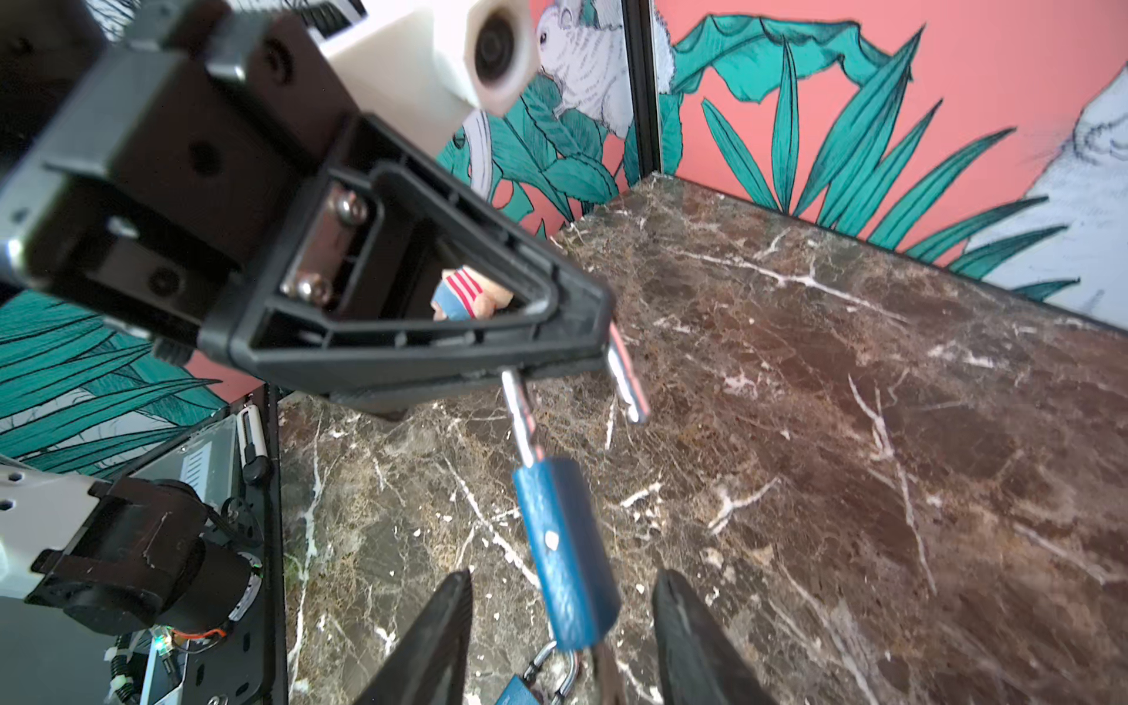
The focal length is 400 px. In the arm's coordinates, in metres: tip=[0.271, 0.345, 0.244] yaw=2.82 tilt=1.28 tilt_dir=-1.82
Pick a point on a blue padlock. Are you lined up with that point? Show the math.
Blue padlock: at (564, 537)
Spot straight below the gripper: (554, 591)
Gap right in the picture ≈ 0.007 m
Gap up in the picture ≈ 0.003 m
Picture right, in the arm's axes = (cos(yaw), sin(yaw)) = (cos(2.82), sin(2.82)) = (-0.949, 0.316)
Picture up, in the arm's axes = (-sin(yaw), cos(yaw)) = (-0.316, -0.949)
Move = gap right × picture right + gap up × picture up = 0.007 × (-0.949, 0.316) + 0.003 × (-0.316, -0.949) = (-0.008, -0.001) m
New position = tip + move = (0.271, 0.345) + (-0.008, -0.001) = (0.263, 0.344) m
Distance to move = √((-0.008)² + (-0.001)²) = 0.008 m
Lined up (within 0.02 m)? 0.008 < 0.02, so yes
